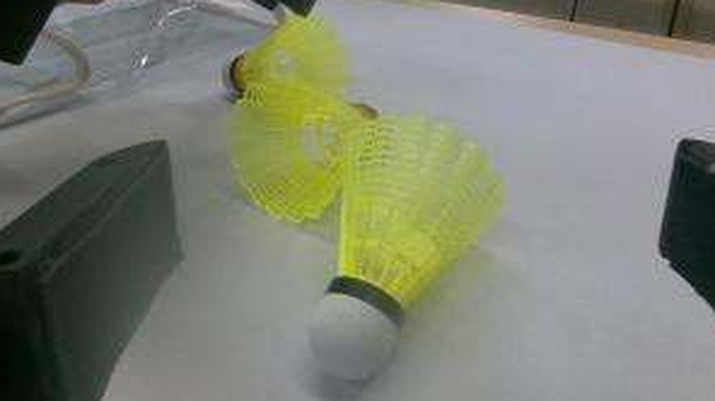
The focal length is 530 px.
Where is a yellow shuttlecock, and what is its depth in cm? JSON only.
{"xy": [423, 192], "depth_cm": 17.8}
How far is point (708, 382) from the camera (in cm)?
15.6
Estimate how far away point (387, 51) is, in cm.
41.3
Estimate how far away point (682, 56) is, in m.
0.385
